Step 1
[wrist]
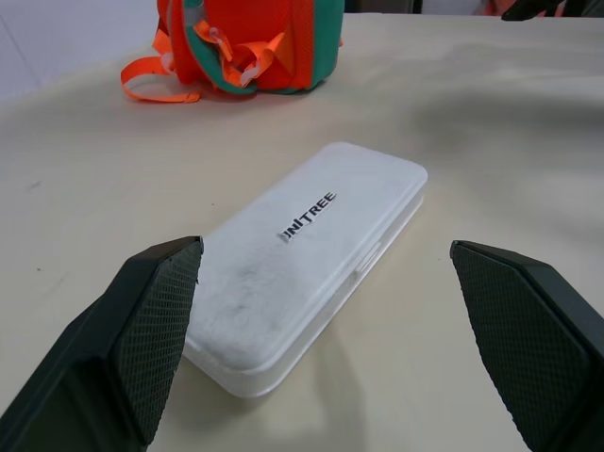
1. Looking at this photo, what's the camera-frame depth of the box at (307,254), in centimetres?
18
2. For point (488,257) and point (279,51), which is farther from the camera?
point (279,51)
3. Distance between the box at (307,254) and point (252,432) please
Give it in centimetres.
8
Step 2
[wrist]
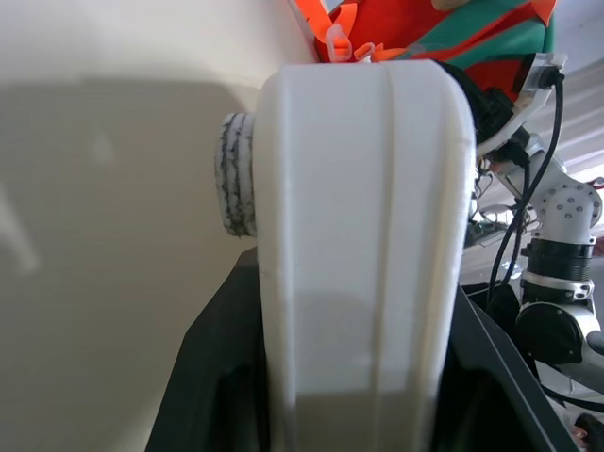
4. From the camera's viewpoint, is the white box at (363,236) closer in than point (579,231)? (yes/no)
Yes
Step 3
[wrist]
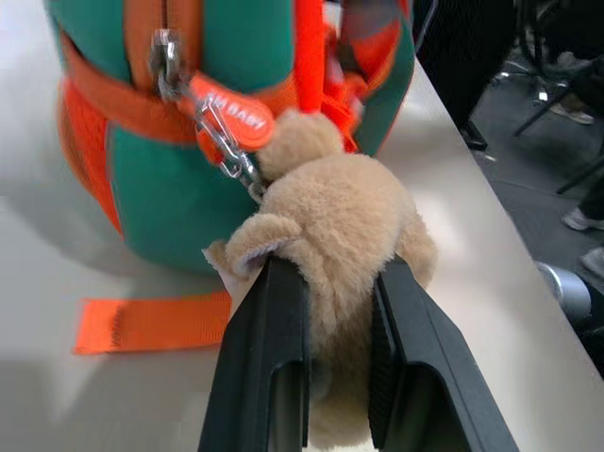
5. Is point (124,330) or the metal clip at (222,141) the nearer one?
metal clip at (222,141)
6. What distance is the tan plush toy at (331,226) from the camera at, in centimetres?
8
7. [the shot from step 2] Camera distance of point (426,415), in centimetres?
6
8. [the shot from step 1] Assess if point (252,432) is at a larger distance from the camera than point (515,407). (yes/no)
Yes
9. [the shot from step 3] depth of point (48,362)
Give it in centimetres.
15
